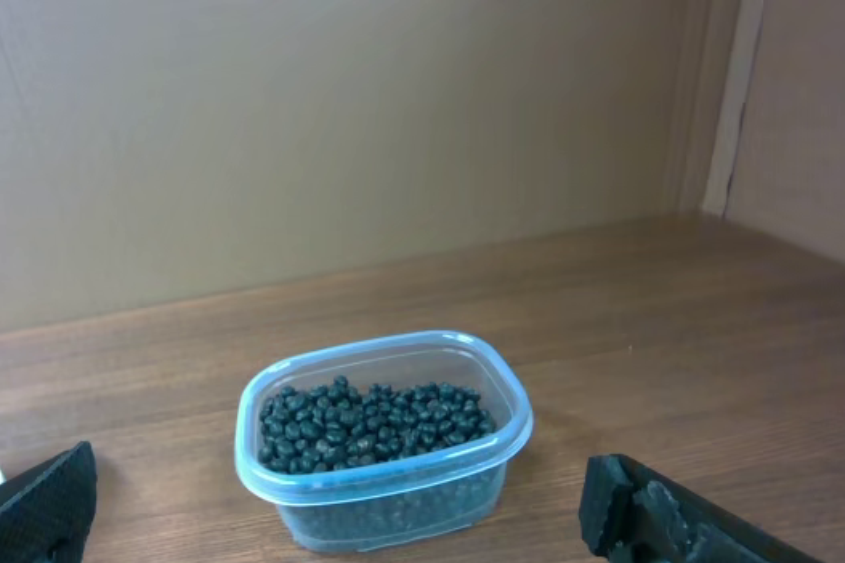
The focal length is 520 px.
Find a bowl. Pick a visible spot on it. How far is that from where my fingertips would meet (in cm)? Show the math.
Where the fingertips would meet: at (346, 478), depth ≈ 9.5 cm
Bowl: at (387, 504), depth ≈ 26.0 cm
Forward = object depth − fingertip depth = 26.0 − 9.5 = 16.5 cm
Right of the fingertips ≈ 2.0 cm
Down from the fingertips ≈ 7.4 cm
Total distance = √(forward² + right² + down²) = √(16.5² + 2.0² + 7.4²) = 18.2 cm
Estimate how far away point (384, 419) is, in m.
0.31
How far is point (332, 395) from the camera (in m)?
0.32
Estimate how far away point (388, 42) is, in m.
0.54
